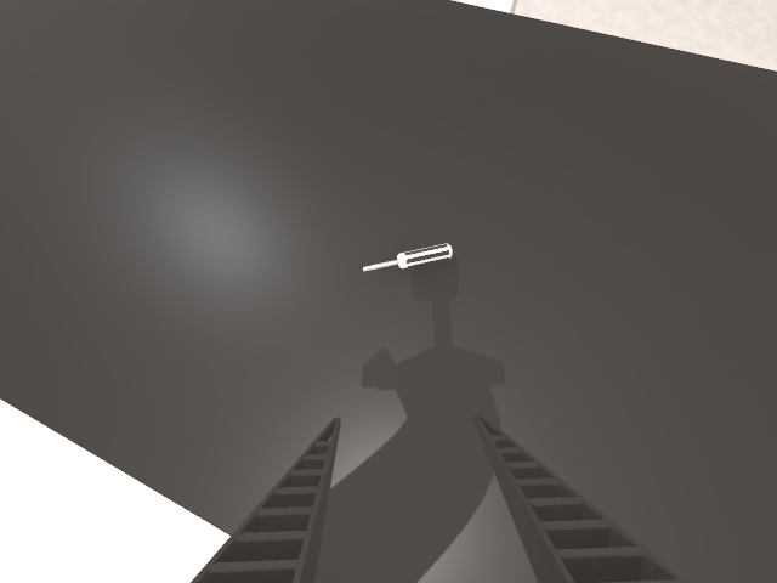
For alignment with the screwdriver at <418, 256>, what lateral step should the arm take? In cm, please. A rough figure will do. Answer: right by 3 centimeters
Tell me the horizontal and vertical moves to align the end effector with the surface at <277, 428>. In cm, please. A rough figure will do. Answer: left by 13 centimeters / down by 13 centimeters
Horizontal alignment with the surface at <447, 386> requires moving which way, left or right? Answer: right
